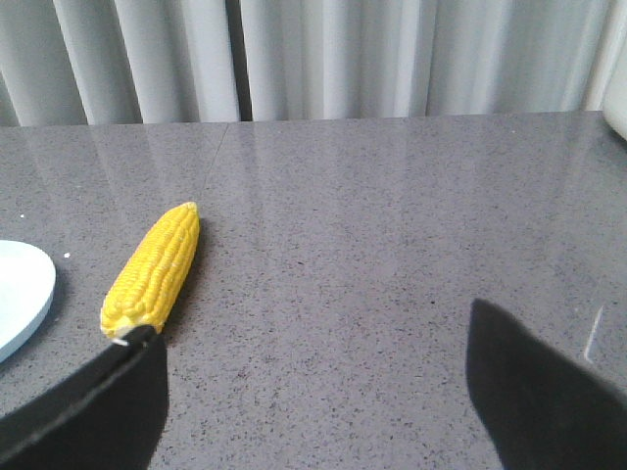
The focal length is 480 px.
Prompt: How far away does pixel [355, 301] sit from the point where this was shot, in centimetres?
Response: From where the picture was taken, pixel [355, 301] is about 41.3 centimeters away.

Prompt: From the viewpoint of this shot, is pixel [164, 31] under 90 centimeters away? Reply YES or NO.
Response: YES.

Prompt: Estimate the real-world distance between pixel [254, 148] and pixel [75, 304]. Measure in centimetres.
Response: The 3D distance between pixel [254, 148] and pixel [75, 304] comes to 33.2 centimeters.

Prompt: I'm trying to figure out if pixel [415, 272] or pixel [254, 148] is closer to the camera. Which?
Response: Of pixel [415, 272] and pixel [254, 148], the one in front from the camera's view is pixel [415, 272].

